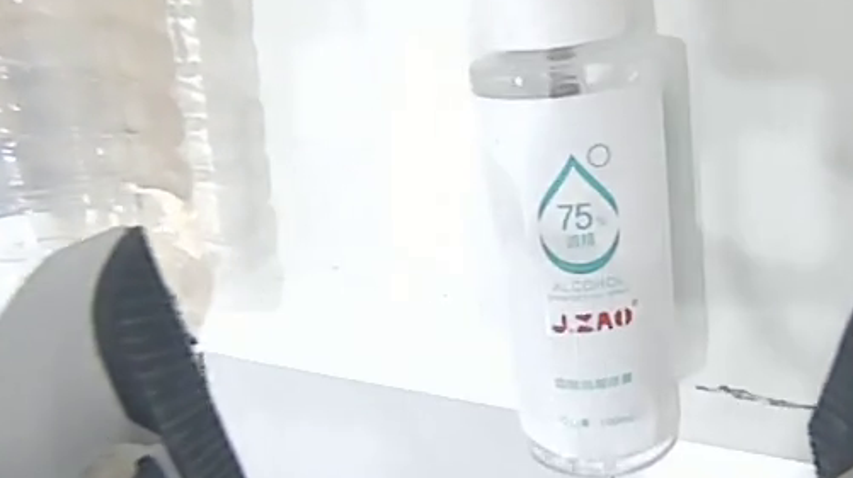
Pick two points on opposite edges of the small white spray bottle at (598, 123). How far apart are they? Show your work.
Real size ≈ 3.5 cm
Endpoints: (480, 129), (665, 120)
Size in the image = √((665 − 480)² + (129 − 120)²) = 185 px
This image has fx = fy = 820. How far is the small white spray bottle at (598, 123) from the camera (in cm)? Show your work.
Distance from the camera = focal length × real size / size in the image = 820 × 3.5 / 185 = 15.5 cm
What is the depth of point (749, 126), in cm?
18.2
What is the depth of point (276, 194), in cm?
22.1
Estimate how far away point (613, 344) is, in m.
0.166
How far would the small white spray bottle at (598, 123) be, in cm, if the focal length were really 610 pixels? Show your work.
Distance from the camera = focal length × real size / size in the image = 610 × 3.5 / 185 = 11.5 cm
